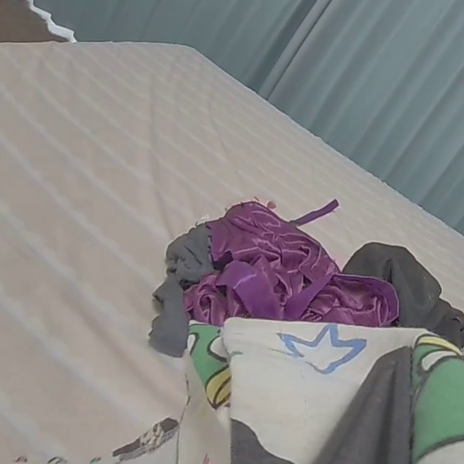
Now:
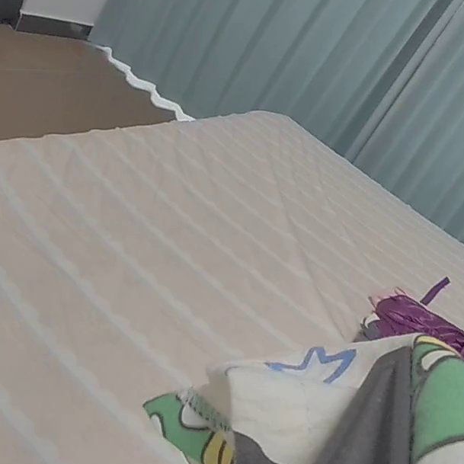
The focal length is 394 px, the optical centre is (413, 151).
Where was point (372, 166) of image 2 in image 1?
[288, 103]
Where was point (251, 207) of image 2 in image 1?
[110, 116]
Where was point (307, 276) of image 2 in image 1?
[152, 180]
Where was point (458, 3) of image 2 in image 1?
out of view
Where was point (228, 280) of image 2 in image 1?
[53, 173]
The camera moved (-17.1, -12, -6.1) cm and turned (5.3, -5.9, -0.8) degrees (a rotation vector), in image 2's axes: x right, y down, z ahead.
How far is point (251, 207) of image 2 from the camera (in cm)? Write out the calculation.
Same point in image 1: (110, 116)
Lens distortion: too large to triangulate
Depth ≈ 72.0 cm
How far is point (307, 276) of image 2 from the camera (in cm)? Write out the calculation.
Same point in image 1: (152, 180)
Lens distortion: too large to triangulate
Depth ≈ 64.3 cm
